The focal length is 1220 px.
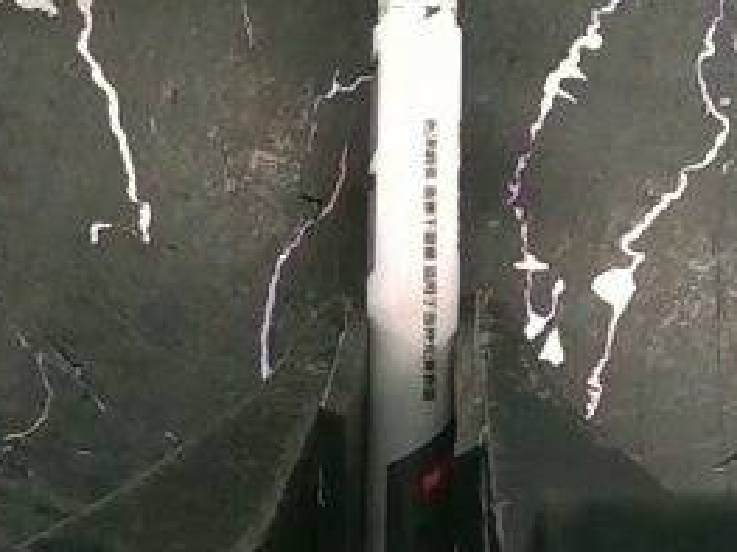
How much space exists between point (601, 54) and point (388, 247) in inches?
3.04

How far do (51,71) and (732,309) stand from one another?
0.120 meters

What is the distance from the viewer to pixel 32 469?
22.4 cm

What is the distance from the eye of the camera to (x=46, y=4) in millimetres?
196

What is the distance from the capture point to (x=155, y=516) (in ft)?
0.282

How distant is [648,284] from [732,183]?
0.073 feet

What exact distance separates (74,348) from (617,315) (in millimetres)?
94

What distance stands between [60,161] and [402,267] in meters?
0.093

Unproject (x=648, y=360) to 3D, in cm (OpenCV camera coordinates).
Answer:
(4.9, 1.4, 21.0)

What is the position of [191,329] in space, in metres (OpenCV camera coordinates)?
(-0.030, 0.009, 0.213)

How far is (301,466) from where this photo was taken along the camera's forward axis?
95 millimetres

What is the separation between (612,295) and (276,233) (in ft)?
0.190

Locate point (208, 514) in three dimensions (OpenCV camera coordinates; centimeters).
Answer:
(-1.1, 1.6, 8.6)

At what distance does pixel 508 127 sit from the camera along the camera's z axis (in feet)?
0.648

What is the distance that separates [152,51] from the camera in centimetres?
19.7

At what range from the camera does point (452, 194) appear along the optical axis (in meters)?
0.133

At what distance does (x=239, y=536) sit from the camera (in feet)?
0.266

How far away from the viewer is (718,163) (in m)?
0.197
